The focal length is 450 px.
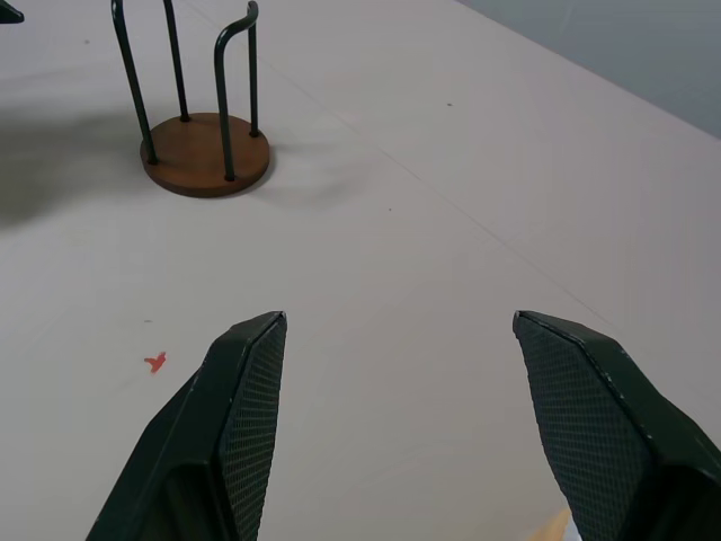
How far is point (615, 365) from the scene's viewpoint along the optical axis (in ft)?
0.237

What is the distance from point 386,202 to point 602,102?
0.360 m

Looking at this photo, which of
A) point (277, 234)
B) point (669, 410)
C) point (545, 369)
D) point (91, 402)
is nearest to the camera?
point (669, 410)

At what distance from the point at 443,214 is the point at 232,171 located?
0.570ft

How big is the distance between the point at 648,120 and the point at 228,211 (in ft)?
1.669

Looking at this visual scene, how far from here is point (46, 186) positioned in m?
0.331

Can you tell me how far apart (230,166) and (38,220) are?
13.9 cm

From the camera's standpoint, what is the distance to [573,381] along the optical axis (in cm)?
7.8

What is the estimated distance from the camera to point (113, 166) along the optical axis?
0.352m

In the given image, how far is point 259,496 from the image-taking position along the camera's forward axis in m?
0.077

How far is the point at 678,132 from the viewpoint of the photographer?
52.4 centimetres

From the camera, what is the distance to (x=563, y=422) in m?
0.081

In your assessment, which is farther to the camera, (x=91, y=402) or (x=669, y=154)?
(x=669, y=154)

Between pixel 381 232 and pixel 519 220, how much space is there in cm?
12.6

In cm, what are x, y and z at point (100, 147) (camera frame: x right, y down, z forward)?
(-21.0, -10.2, 36.3)

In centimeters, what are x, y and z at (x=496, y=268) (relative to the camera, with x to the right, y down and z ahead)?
(10.9, -0.2, 34.4)

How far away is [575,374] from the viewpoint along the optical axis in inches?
3.04

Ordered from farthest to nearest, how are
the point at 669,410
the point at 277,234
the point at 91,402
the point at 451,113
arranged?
the point at 451,113 > the point at 277,234 > the point at 91,402 > the point at 669,410

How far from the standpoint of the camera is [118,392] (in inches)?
9.57

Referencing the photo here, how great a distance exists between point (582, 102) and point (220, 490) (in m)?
0.605

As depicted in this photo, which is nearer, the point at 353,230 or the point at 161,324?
the point at 161,324

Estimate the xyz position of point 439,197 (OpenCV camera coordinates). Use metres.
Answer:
(0.073, -0.063, 0.384)

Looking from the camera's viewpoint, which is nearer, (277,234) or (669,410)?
(669,410)
